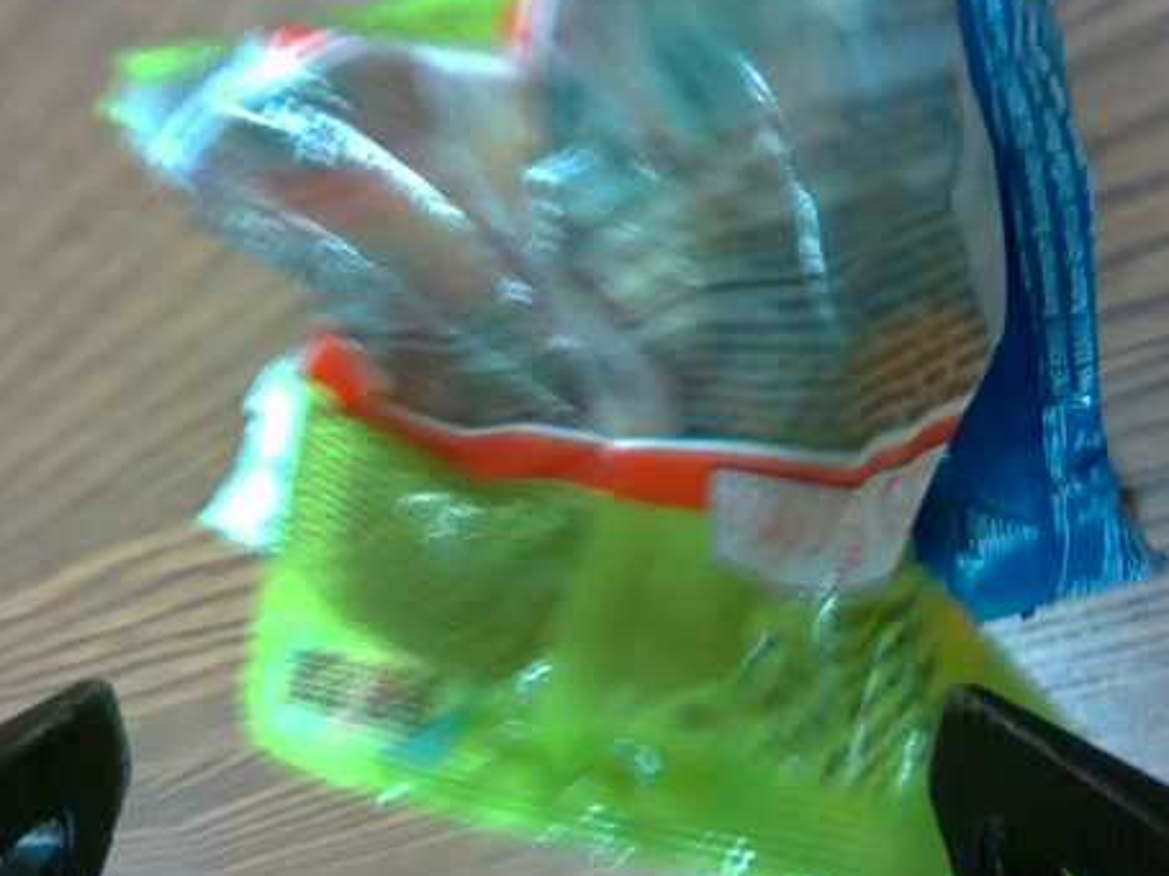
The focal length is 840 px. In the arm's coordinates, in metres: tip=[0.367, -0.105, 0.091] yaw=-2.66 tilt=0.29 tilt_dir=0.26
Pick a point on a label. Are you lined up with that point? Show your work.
Label: pixel (808, 533)
Where the gripper would land: (607, 531)
Offset right in the picture ≈ 0.031 m
Offset up in the picture ≈ 0.003 m
Picture right, in the arm's axes = (cos(yaw), sin(yaw)) = (cos(-2.66), sin(-2.66)) = (-0.886, -0.463)
Picture up, in the arm's axes = (-sin(yaw), cos(yaw)) = (0.463, -0.886)
Move = offset right × picture right + offset up × picture up = 0.031 × (-0.886, -0.463) + 0.003 × (0.463, -0.886) = (-0.026, -0.017) m
Goal = tip + move = (0.367, -0.105) + (-0.026, -0.017) = (0.341, -0.122) m
Length of the move = √((-0.026)² + (-0.017)²) = 0.031 m
Lined up (within 0.02 m)? 0.031 ≥ 0.02, so no
